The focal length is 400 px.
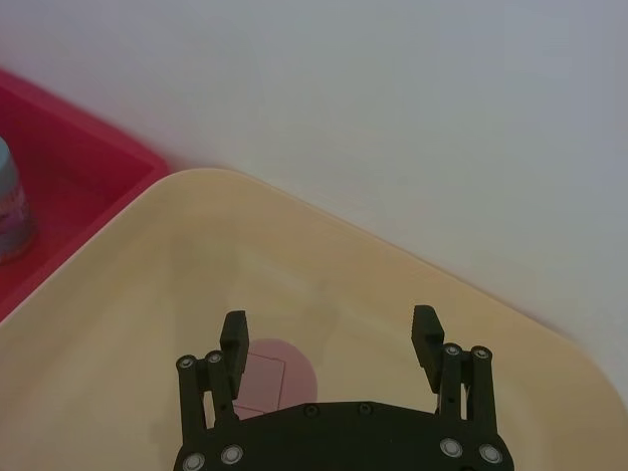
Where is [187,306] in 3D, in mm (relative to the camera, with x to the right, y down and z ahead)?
(-90, 50, 279)

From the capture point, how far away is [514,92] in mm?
185

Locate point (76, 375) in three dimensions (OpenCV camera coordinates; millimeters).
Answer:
(-143, 84, 236)

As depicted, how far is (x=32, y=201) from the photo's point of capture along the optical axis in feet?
0.935

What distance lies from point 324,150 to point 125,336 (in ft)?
0.578

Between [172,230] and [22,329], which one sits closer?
[22,329]

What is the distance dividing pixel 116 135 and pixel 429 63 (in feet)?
0.675

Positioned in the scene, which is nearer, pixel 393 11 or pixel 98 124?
pixel 393 11

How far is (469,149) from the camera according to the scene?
0.212 m

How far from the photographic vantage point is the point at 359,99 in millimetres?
215

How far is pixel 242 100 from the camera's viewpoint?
24.2 cm

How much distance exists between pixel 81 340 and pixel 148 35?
7.49 inches

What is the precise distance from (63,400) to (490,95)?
0.285 metres

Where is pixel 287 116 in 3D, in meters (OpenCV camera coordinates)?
(-0.016, -0.072, 0.239)

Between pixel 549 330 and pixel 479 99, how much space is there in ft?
0.559

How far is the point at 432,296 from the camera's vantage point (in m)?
0.283

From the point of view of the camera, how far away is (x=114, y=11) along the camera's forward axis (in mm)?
229

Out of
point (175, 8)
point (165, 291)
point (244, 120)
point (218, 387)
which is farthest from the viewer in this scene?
point (165, 291)

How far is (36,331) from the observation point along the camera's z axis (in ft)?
0.647

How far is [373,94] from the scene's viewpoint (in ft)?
0.691

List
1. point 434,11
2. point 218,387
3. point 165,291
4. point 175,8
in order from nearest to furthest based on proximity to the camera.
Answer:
point 218,387
point 434,11
point 175,8
point 165,291

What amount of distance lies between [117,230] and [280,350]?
0.384 feet

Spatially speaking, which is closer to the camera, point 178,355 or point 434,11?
point 434,11
